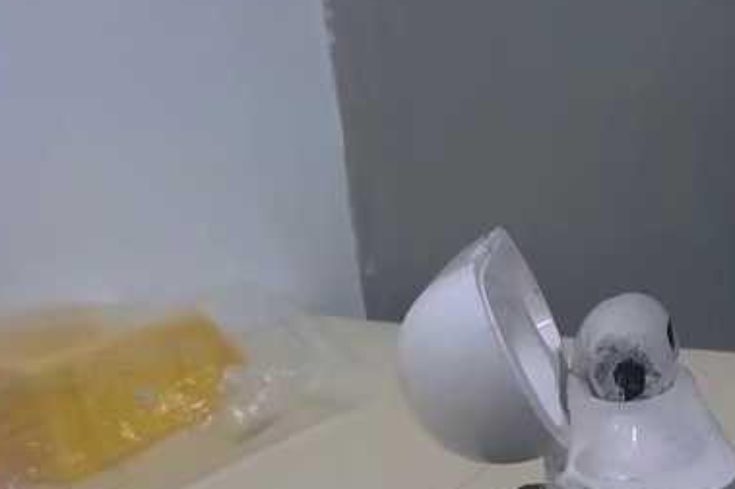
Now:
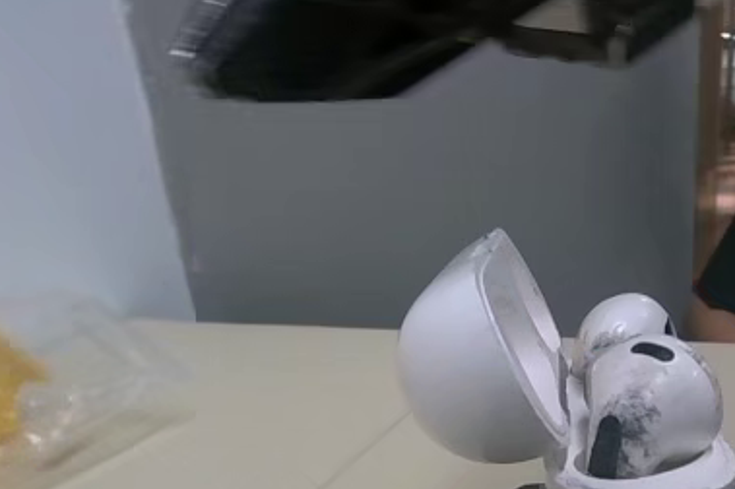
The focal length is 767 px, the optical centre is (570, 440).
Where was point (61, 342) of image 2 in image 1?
[261, 329]
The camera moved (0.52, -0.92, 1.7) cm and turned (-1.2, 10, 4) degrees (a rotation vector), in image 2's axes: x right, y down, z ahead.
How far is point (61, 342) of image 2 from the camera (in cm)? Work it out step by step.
Same point in image 1: (261, 329)
Lens distortion: too large to triangulate
Depth ~ 48.3 cm
